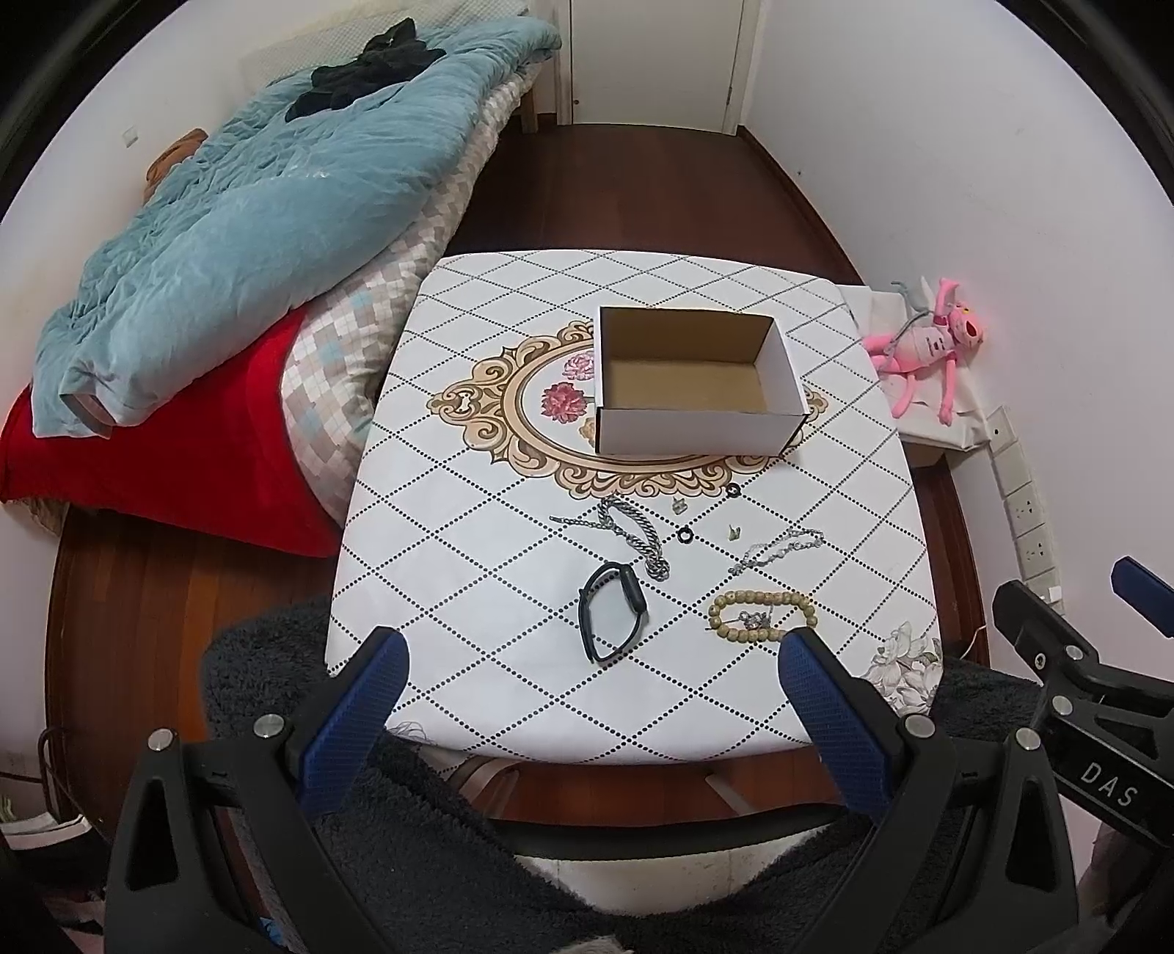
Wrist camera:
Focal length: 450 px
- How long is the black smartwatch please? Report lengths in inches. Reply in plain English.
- It's about 3 in long.
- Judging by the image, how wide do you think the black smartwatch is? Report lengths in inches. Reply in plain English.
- About 2 in, judging by the image.
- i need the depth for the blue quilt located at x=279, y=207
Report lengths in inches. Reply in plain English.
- Estimated at 14 in.
